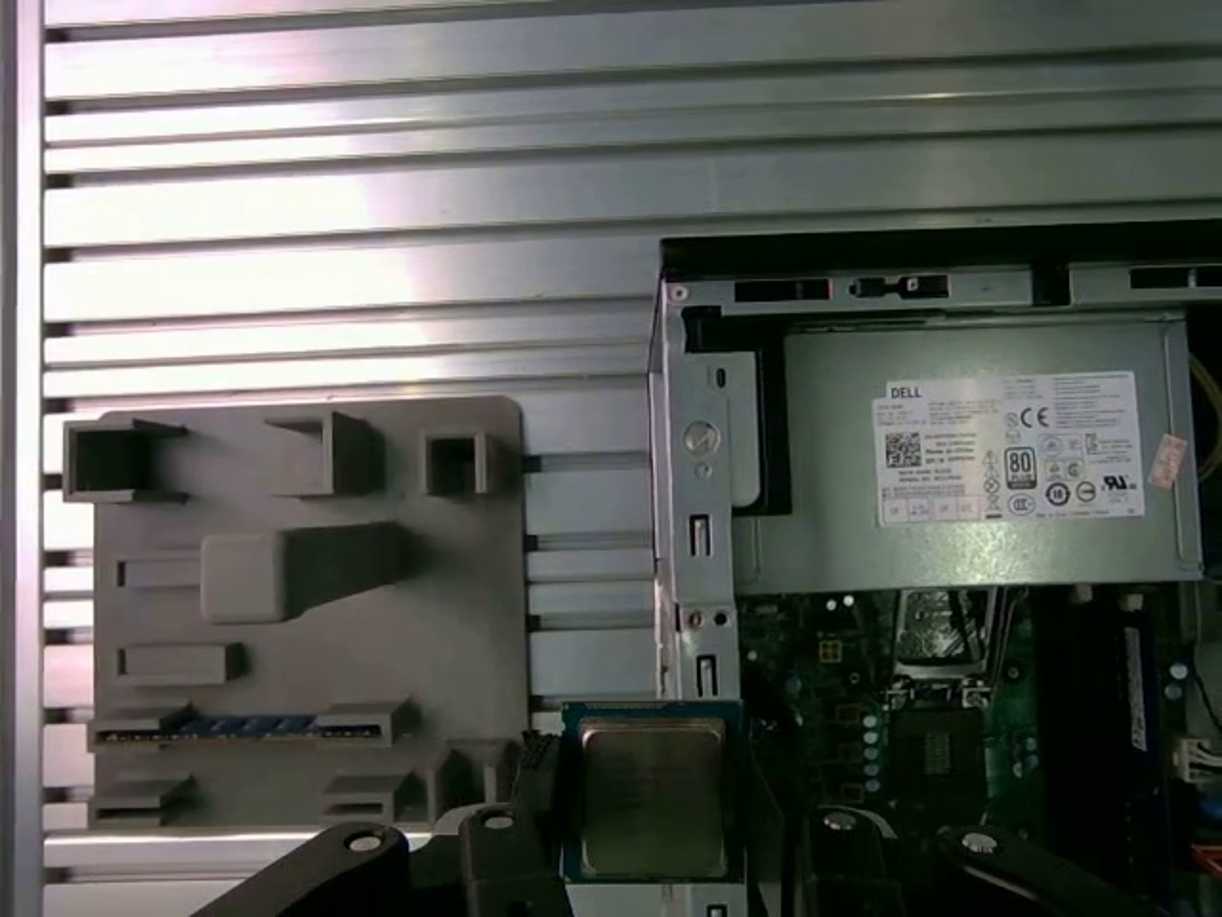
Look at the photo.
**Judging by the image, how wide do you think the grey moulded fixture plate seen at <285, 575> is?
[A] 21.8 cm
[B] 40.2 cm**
A

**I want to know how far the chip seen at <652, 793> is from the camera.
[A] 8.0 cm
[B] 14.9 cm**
B

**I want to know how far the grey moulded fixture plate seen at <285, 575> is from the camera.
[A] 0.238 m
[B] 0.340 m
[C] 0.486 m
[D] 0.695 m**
A

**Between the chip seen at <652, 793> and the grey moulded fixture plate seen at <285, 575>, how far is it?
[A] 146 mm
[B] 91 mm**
A

